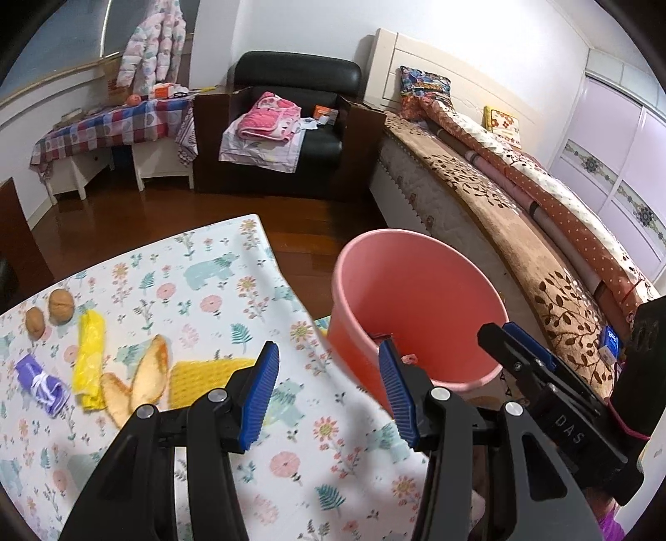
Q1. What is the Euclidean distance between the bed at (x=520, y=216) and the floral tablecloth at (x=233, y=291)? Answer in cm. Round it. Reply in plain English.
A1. Best guess: 75 centimetres.

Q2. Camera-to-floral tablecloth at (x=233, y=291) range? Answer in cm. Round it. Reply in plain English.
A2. The camera is 26 centimetres from the floral tablecloth at (x=233, y=291).

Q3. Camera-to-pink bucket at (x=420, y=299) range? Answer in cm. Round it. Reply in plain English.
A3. It's roughly 38 centimetres from the lens.

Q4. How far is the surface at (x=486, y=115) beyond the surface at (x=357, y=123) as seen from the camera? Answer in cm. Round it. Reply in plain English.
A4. Estimated 39 centimetres.

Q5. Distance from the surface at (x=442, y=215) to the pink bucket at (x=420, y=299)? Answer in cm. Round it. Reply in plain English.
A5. Around 46 centimetres, point to point.

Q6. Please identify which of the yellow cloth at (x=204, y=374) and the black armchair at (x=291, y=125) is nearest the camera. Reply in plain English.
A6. The yellow cloth, it seems.

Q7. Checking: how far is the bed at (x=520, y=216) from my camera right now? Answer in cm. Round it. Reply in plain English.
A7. The bed at (x=520, y=216) sits about 57 centimetres away.

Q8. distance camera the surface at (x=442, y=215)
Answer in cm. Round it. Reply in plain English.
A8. It's about 72 centimetres away.

